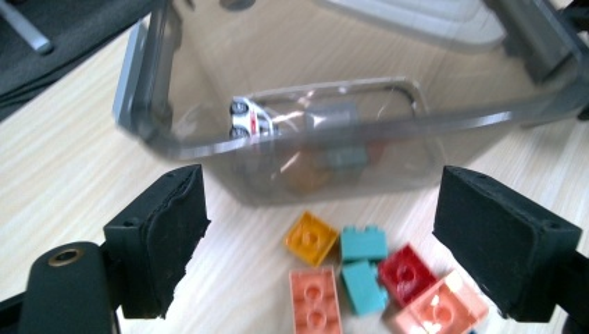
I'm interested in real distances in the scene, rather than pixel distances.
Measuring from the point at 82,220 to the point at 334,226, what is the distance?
225 millimetres

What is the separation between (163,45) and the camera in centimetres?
18.7

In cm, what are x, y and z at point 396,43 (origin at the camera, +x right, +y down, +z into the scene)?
(11.7, -14.1, 34.3)

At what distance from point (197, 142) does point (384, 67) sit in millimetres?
253

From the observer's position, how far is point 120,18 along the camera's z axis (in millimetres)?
1448

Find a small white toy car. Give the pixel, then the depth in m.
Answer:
(250,123), 0.254 m

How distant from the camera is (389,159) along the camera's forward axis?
0.185 m

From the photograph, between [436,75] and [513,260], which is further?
[436,75]

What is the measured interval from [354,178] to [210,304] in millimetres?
146

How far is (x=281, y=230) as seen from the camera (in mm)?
253

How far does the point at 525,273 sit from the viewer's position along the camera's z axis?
0.208ft

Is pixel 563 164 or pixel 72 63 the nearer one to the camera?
pixel 563 164

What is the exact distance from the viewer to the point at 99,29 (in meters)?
1.421

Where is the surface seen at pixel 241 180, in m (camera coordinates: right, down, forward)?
(-0.035, 0.008, 0.200)

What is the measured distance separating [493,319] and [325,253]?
12.8cm

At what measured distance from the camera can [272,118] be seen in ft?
1.002

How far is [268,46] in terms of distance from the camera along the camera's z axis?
356 millimetres

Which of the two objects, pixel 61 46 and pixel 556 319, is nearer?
pixel 556 319
